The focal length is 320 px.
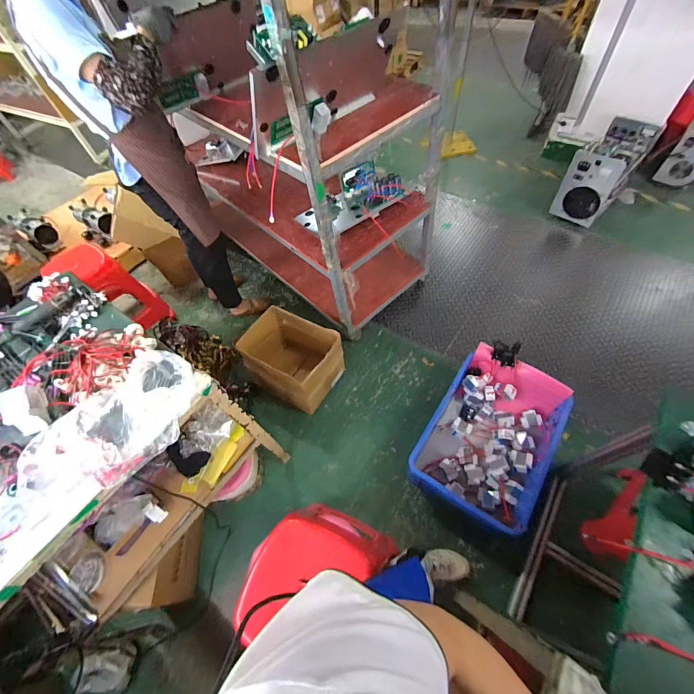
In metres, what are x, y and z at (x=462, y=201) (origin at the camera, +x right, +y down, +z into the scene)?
(0.833, -1.043, 2.319)

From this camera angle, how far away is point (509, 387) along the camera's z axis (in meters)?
1.356

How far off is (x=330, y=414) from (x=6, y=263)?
2133 mm

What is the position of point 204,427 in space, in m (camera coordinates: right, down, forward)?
(-0.488, 0.276, 1.105)

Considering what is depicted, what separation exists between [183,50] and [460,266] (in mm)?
1633

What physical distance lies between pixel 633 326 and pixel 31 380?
8.150ft

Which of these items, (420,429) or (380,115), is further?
(420,429)

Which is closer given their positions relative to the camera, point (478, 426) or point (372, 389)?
point (478, 426)

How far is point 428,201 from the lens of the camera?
1423mm

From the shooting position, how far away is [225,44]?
1253mm

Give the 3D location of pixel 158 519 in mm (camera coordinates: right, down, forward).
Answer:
(-580, 532, 988)

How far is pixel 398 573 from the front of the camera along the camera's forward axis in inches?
30.02

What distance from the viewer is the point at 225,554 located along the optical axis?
122.9 cm

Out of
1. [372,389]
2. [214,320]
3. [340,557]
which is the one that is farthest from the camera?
[214,320]

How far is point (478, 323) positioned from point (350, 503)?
1.111 metres

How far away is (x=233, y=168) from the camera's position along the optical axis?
1799mm

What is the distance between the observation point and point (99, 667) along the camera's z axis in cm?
98.1

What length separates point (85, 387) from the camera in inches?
30.20

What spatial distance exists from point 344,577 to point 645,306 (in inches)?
88.15

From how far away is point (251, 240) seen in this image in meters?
1.946

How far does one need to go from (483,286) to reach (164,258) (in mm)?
1947

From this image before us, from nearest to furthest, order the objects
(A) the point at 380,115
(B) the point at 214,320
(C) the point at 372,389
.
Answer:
(A) the point at 380,115, (C) the point at 372,389, (B) the point at 214,320
